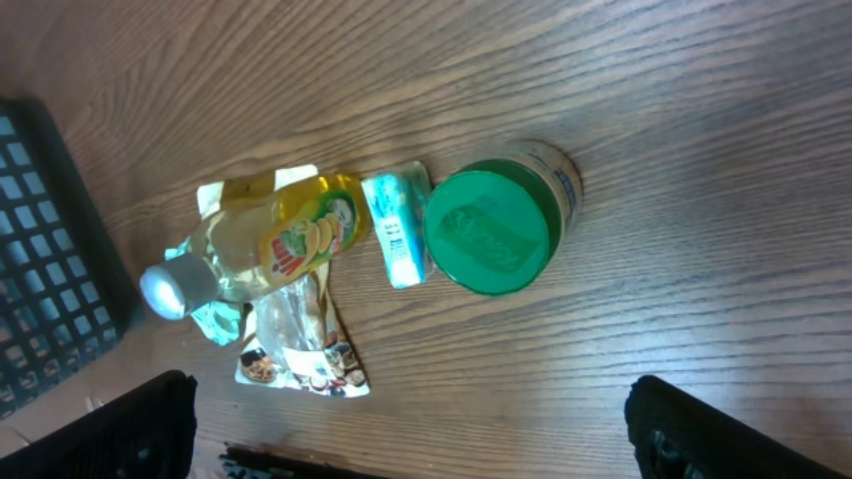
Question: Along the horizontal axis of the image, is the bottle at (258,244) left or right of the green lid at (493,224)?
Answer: Left.

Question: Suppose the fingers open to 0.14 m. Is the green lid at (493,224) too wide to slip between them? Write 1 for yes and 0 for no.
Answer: 0

